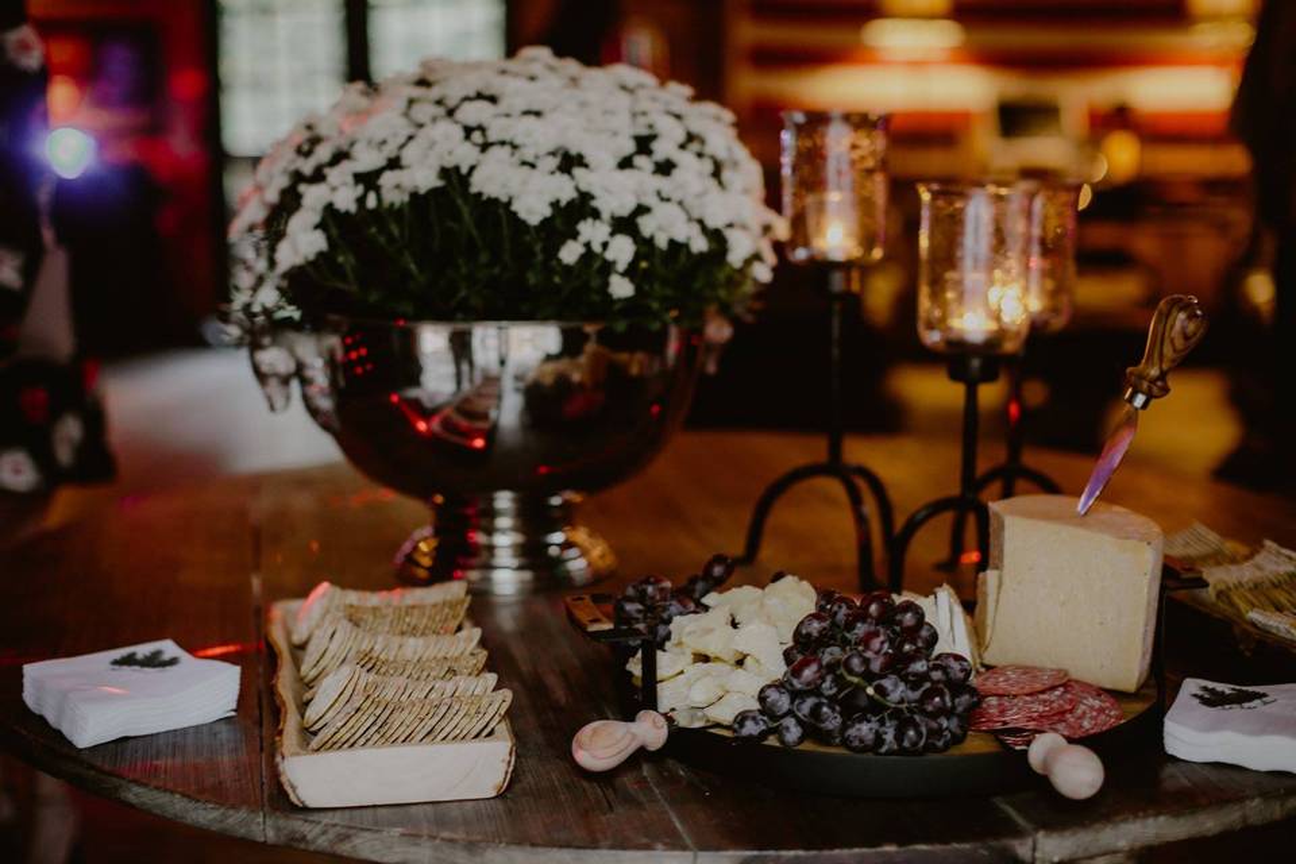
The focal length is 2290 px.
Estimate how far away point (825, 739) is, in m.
1.447
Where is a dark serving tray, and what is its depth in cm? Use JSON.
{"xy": [845, 764], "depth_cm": 143.1}
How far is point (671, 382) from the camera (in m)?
1.946
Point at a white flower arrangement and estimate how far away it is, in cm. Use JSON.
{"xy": [505, 201], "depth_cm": 184.5}
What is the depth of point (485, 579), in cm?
194.1
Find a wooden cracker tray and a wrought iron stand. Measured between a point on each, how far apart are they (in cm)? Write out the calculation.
Wooden cracker tray: pixel (374, 762), depth ≈ 143.1 cm
Wrought iron stand: pixel (834, 459), depth ≈ 204.4 cm
Gap across the image ≈ 38.4 cm
Depth gap = 204.4 - 143.1 = 61.3 cm
Total distance = √(gap across the image² + depth gap²) = √(38.4² + 61.3²) = 72.3 cm
